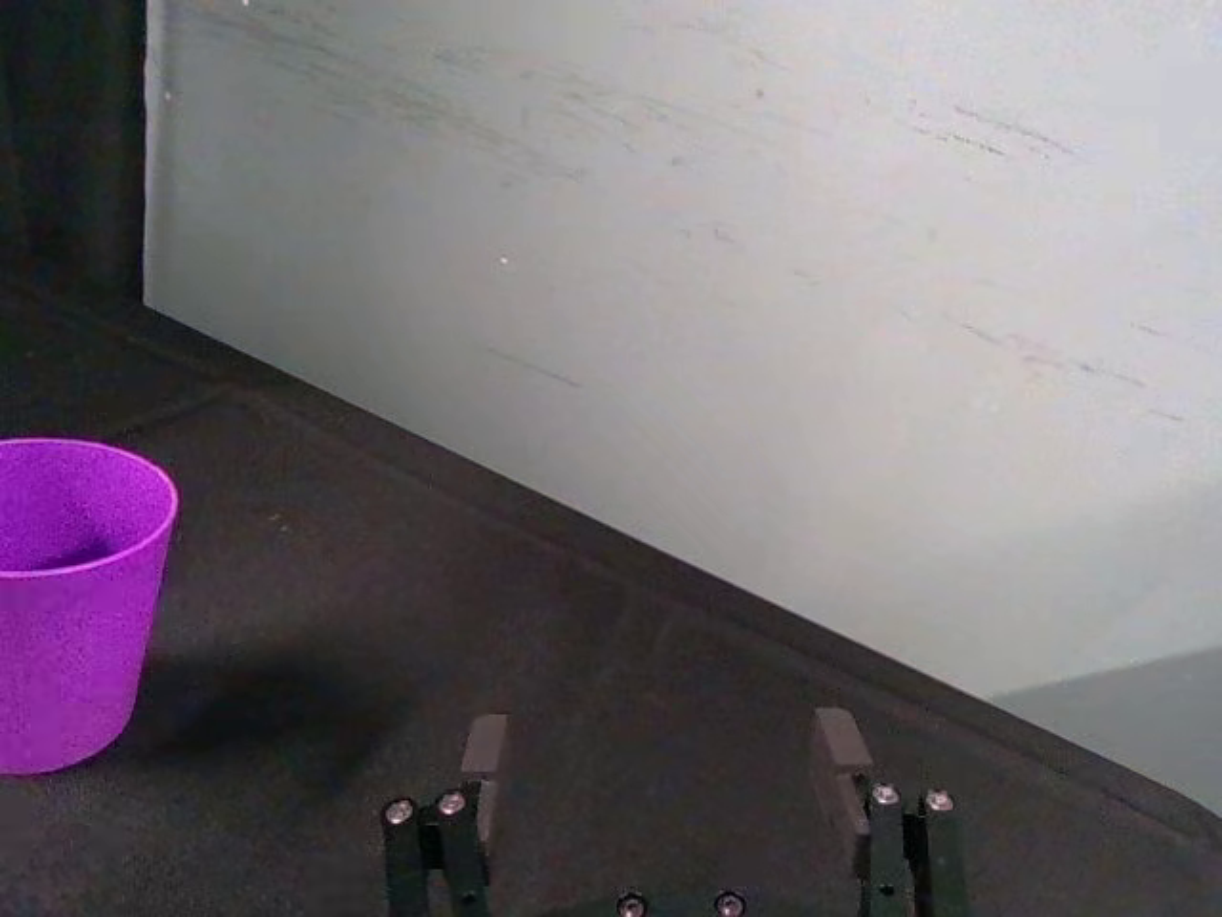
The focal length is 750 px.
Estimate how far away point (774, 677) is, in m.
0.366
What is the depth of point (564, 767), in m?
0.288
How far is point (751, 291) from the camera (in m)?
0.659
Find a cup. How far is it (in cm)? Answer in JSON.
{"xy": [86, 507], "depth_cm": 22.9}
